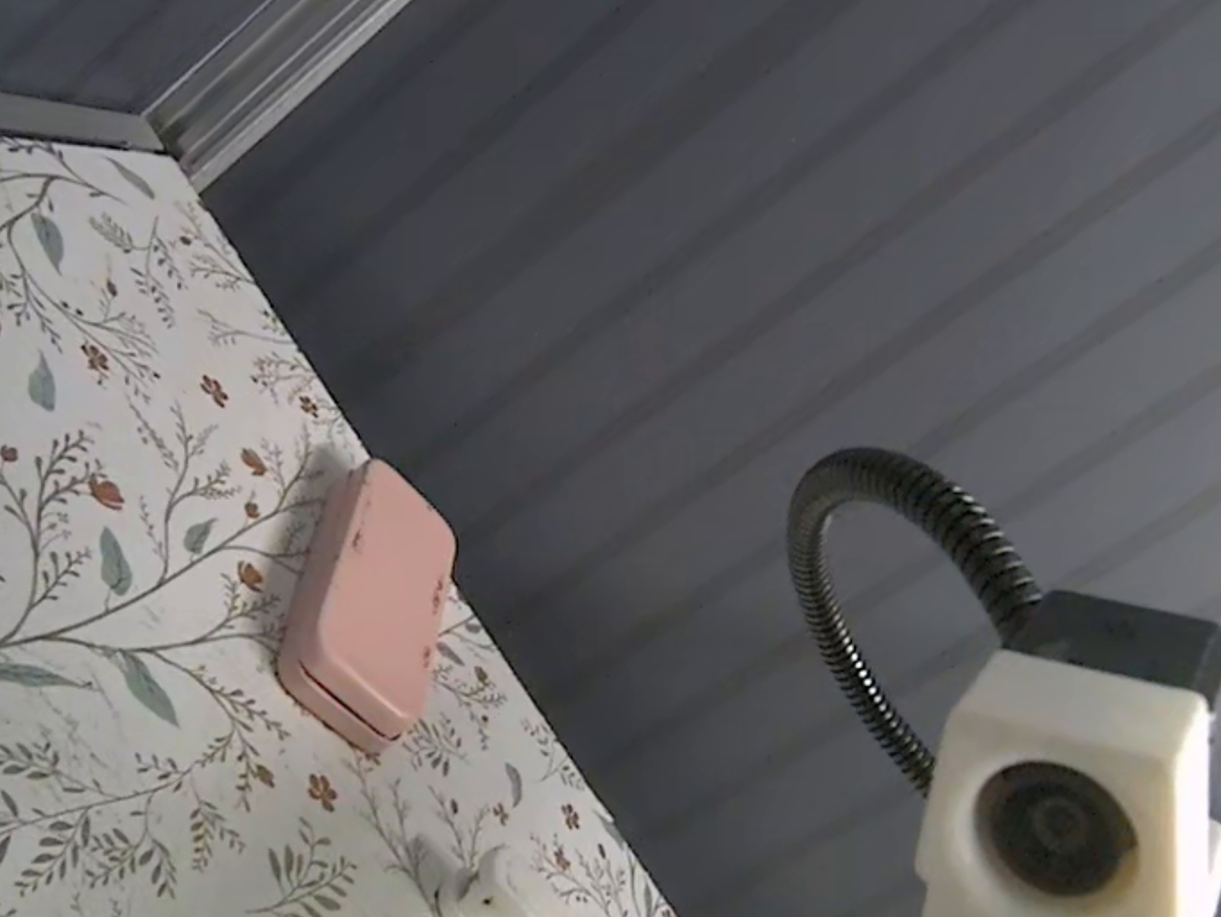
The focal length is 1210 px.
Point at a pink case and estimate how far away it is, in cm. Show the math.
Location: (360, 634)
Opposite edges: (299, 585), (437, 626)
Span in the image = √((437 − 299)² + (626 − 585)²) = 144 px
Actual span ≈ 7.3 cm
Distance = focal length × actual span / span in the image = 1210 × 7.3 / 144 = 61.3 cm
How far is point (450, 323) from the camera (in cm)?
75.4
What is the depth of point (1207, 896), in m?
0.148
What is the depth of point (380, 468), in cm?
65.0
